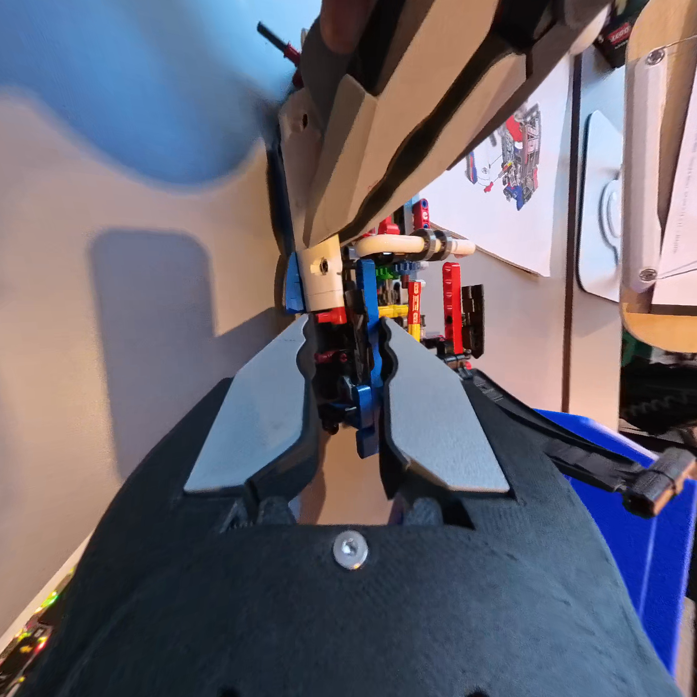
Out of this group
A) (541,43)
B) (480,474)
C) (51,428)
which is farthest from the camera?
(51,428)

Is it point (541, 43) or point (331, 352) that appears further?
point (331, 352)

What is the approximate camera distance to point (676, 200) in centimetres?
26.8

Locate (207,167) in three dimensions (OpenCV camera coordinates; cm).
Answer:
(-7.3, -9.4, 15.2)

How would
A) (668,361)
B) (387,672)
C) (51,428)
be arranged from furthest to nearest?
(668,361) > (51,428) > (387,672)

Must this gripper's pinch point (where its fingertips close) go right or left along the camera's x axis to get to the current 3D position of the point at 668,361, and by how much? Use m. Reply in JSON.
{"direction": "right", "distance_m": 1.815}

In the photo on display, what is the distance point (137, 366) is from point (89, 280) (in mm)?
43

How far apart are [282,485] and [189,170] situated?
160 mm

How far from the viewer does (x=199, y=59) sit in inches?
5.83

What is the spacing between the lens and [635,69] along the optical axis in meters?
0.27

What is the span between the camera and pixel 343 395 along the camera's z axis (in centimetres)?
16.1

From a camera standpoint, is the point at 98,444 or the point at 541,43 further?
the point at 98,444

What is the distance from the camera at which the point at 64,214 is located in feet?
0.41

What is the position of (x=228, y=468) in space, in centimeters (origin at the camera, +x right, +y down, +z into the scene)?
(-2.7, 2.7, 6.7)

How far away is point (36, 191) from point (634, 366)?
2093mm

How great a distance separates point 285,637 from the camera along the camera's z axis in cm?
4.1

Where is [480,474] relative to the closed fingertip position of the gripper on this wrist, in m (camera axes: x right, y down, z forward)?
(0.030, 0.042, -0.087)

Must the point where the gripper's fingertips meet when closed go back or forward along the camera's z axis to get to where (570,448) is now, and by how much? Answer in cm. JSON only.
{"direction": "back", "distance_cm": 4.0}

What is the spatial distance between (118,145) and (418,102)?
135mm

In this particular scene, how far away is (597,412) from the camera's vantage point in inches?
15.93

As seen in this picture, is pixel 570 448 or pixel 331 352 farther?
pixel 331 352

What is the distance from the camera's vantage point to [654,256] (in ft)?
0.90

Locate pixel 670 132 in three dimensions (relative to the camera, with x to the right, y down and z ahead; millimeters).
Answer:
(296, -199, 269)

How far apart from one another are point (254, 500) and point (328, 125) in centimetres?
12.6

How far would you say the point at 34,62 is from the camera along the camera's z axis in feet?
0.39

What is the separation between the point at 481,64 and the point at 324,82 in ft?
0.18

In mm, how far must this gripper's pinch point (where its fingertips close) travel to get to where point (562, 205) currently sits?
340
